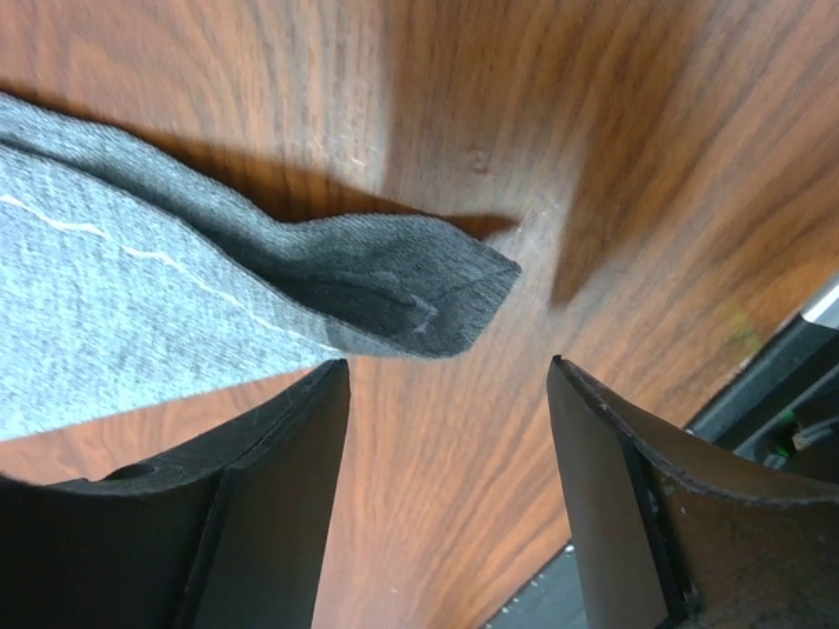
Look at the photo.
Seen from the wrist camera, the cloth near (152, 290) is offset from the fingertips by 8.9 cm left.
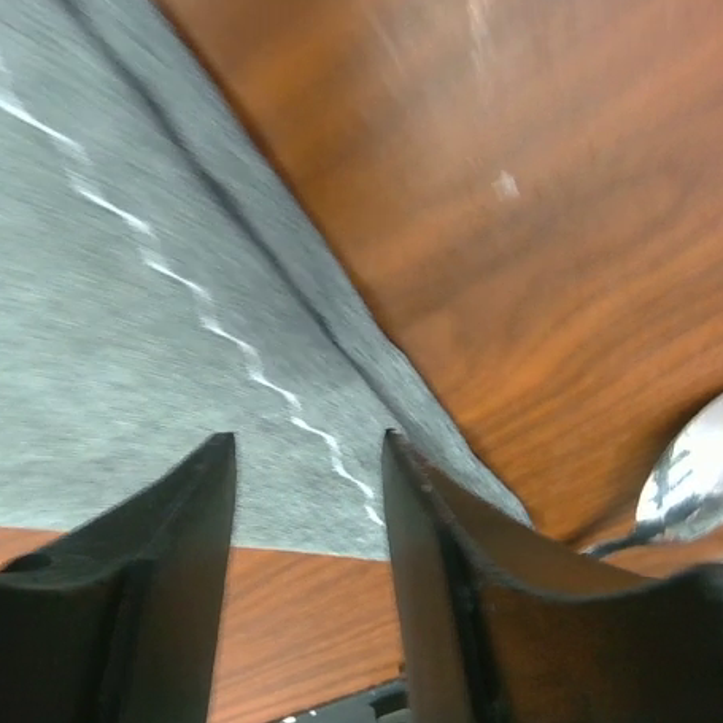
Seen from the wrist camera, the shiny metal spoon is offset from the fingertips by 12.5 cm right.
